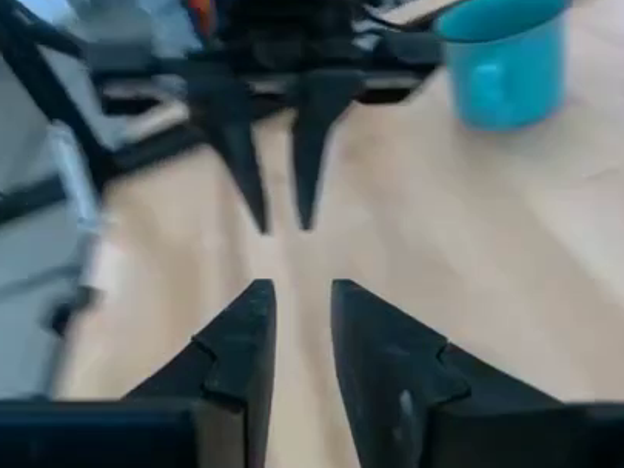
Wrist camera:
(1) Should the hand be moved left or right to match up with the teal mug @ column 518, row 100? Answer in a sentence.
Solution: With the gripper as reference, the teal mug @ column 518, row 100 sits to the right.
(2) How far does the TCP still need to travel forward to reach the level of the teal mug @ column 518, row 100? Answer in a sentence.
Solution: For the fingertips to be even with the teal mug @ column 518, row 100, the arm must advance 348 millimeters.
